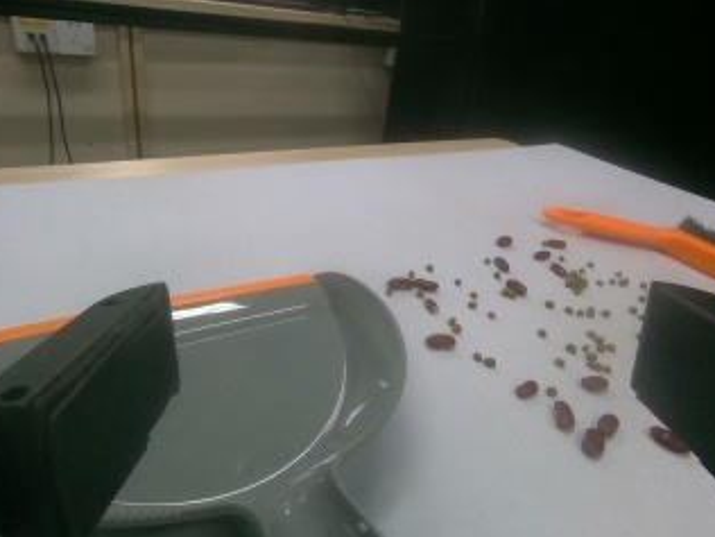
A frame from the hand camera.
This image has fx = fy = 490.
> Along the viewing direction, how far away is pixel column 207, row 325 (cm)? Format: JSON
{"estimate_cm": 24.3}
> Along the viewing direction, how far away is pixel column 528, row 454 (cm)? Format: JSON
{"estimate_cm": 20.4}
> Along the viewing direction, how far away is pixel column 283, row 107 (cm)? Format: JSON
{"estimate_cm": 162.9}
